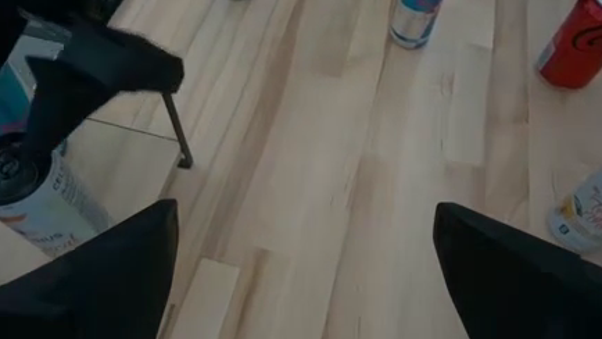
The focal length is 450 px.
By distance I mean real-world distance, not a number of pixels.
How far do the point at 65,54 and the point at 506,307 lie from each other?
207 millimetres

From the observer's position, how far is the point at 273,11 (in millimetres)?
635

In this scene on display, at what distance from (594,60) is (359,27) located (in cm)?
28.5

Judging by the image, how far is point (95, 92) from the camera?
250 mm

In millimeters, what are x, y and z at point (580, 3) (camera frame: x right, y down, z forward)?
(313, -187, 509)

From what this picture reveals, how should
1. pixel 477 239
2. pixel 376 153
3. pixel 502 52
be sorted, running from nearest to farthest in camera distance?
pixel 477 239 < pixel 376 153 < pixel 502 52

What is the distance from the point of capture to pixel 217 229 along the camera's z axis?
1.552 ft

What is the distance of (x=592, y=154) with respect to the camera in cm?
53.7

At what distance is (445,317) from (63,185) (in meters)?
0.357

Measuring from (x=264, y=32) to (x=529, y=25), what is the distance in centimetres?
37.4

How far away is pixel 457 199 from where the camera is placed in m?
0.502

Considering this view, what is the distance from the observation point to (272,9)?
25.06 inches

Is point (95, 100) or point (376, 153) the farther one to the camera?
point (376, 153)

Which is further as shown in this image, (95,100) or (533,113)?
(533,113)

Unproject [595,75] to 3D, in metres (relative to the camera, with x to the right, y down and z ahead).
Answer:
(0.383, -0.122, 0.596)

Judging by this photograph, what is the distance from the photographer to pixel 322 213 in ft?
1.600

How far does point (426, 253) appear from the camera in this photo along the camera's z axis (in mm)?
472

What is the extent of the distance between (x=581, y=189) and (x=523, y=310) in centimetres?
42.3

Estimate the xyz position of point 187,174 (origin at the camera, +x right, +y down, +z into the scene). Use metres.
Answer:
(-0.129, 0.005, 0.504)

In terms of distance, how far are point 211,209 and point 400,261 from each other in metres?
0.204

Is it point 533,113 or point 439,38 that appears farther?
point 439,38

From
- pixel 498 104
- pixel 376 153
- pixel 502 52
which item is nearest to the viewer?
pixel 376 153

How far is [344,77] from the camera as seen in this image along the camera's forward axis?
22.82 inches
